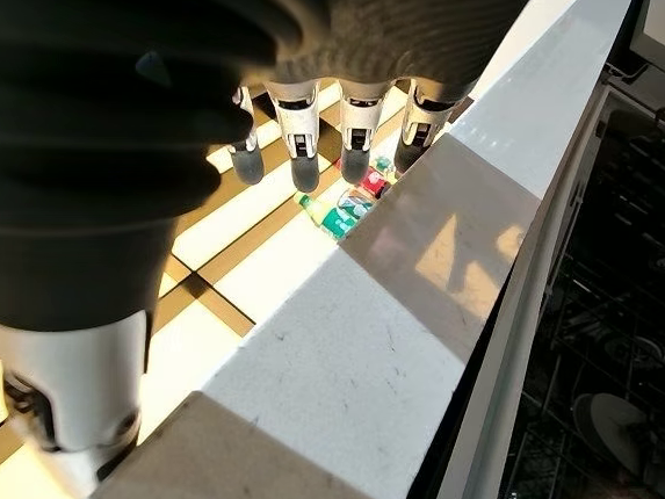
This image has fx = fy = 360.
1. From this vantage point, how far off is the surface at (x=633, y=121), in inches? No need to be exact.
approximately 18 inches
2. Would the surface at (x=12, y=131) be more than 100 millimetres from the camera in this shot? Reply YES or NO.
NO
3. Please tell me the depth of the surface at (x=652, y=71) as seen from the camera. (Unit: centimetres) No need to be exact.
approximately 44 centimetres
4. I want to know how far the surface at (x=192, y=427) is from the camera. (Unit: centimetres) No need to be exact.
approximately 7 centimetres
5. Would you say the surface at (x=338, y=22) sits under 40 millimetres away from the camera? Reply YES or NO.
NO
